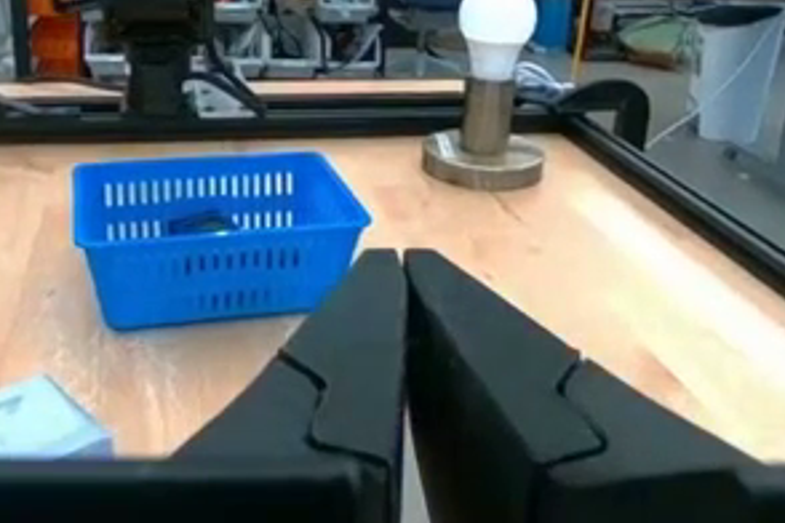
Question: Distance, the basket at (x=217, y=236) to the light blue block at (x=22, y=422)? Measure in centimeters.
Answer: Approx. 13.5 cm

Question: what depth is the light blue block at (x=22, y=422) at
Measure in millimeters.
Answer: Approx. 336 mm

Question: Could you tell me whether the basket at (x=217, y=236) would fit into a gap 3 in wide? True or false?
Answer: False

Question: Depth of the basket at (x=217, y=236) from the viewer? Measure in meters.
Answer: Approx. 0.438 m

